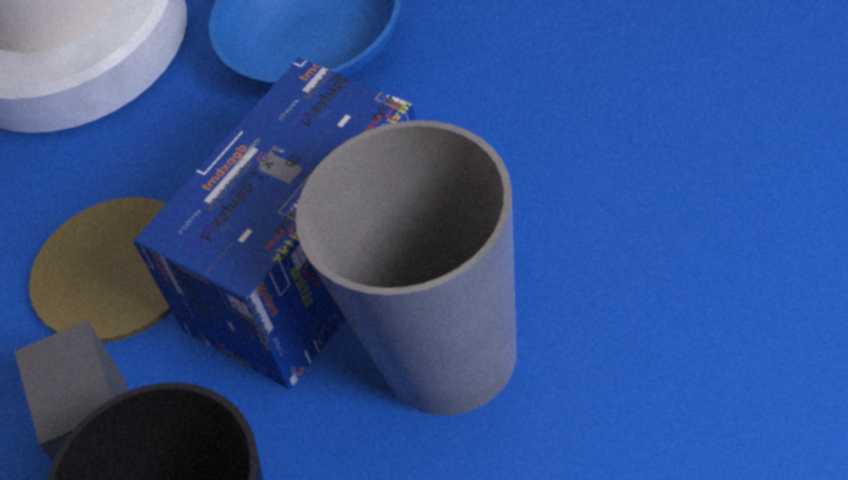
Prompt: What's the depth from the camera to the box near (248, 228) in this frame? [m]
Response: 0.640 m

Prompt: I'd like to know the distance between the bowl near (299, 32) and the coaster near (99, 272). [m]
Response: 0.174 m

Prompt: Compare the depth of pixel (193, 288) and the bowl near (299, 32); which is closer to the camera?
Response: pixel (193, 288)

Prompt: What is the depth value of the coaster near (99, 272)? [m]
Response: 0.731 m

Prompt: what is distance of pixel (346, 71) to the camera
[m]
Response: 0.754 m

